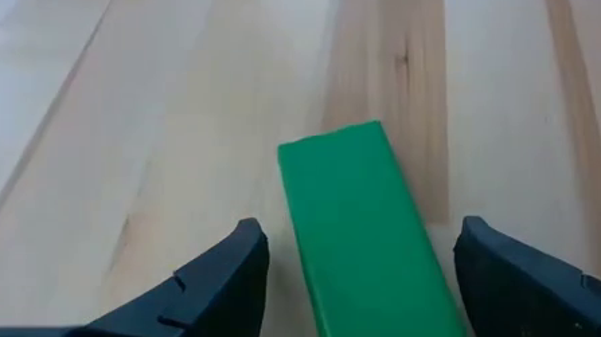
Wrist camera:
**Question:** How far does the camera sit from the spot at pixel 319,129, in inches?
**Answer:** The spot at pixel 319,129 sits about 4.9 in away.

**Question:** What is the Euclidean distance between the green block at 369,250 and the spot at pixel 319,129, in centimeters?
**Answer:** It's about 4.1 cm.

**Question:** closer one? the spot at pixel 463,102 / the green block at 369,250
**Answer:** That's the green block at 369,250.

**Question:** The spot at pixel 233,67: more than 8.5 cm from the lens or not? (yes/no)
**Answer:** yes

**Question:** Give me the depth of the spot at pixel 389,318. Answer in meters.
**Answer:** Around 0.088 m.

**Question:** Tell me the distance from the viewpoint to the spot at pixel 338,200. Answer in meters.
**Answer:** It's about 0.103 m away.

